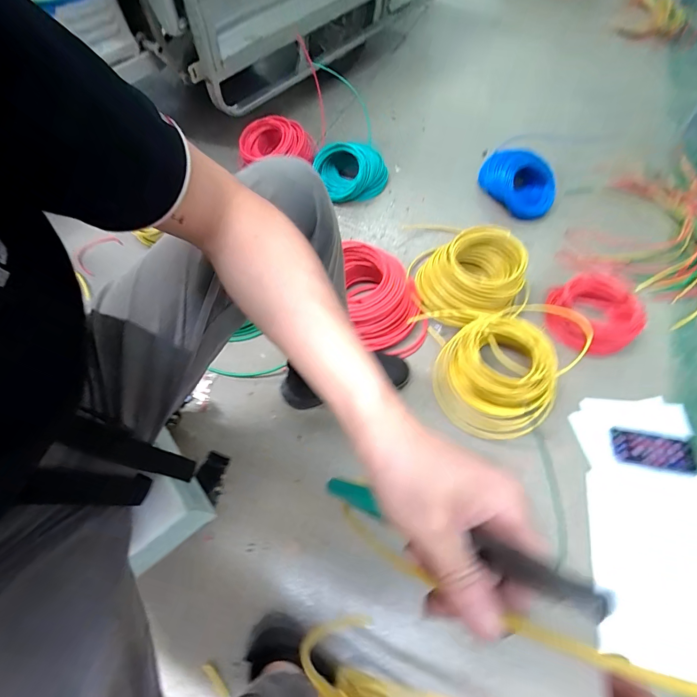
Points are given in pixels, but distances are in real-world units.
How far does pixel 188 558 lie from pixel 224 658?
0.534ft

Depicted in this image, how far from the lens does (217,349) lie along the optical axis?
0.514m

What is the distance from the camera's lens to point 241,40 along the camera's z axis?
990 millimetres

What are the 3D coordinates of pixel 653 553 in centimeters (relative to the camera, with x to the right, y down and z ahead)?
(55.2, 37.2, 67.2)

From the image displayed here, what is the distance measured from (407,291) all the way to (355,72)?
1272 millimetres

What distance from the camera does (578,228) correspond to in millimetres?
933

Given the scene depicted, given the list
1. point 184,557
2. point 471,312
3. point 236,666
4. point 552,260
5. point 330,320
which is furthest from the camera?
point 552,260

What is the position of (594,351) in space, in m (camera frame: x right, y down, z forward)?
(0.565, 0.006, 0.851)

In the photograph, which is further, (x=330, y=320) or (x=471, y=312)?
(x=471, y=312)

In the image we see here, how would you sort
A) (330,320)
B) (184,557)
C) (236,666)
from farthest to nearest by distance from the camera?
(184,557)
(236,666)
(330,320)

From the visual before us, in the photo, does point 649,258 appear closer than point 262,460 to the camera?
No

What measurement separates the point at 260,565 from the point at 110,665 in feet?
1.387

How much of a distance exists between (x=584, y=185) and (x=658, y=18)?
1628mm

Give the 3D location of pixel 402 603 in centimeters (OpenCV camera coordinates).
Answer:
(9.0, 42.5, 61.6)

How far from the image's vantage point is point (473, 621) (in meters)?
0.187

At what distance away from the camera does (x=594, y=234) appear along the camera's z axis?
0.932m

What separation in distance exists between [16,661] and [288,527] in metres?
0.450

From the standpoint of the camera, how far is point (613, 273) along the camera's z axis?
1.020 m

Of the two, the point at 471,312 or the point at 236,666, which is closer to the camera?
the point at 236,666

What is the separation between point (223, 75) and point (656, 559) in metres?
1.440

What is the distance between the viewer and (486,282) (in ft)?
2.743

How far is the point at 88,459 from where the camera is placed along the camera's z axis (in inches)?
15.74

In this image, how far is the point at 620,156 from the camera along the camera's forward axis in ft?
3.950
